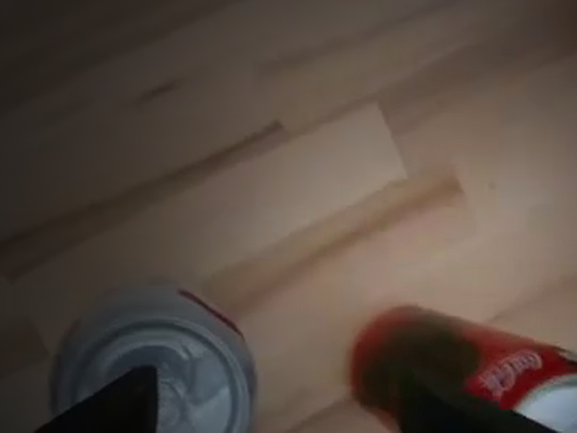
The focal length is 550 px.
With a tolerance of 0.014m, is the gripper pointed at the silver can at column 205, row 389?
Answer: No
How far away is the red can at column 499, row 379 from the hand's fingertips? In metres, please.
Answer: About 0.115m
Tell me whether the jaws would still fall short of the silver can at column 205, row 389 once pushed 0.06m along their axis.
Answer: No
